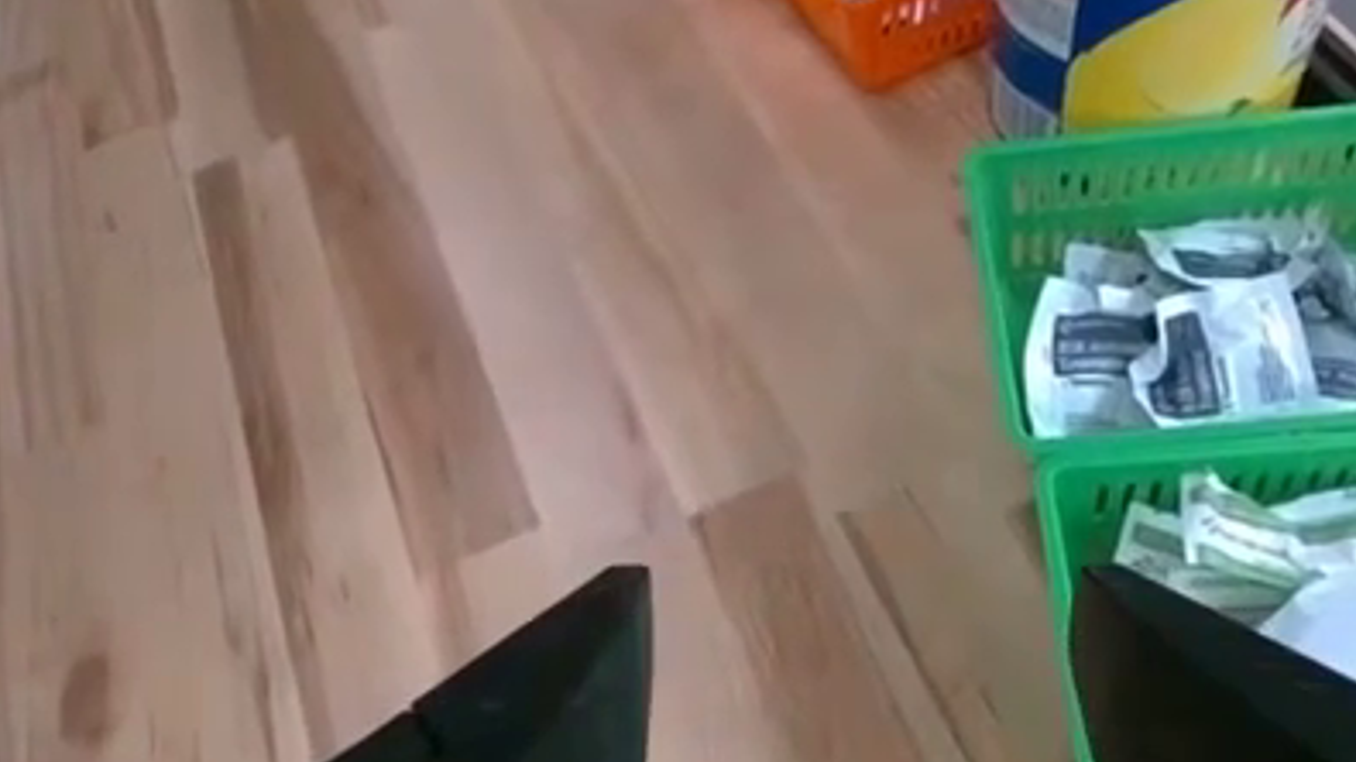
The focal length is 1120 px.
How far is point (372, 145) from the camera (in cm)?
46.7
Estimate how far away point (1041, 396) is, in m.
0.321
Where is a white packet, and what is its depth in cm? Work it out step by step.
Position in the image: (1227, 368)
Opposite edges: (1130, 373), (1301, 336)
Size in pixels = √((1301 - 1130)² + (373 - 336)²) = 175 px
Physical size ≈ 4.8 cm
Depth = focal length × physical size / size in pixels = 1120 × 4.8 / 175 = 30.7 cm
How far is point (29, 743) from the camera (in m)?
0.344
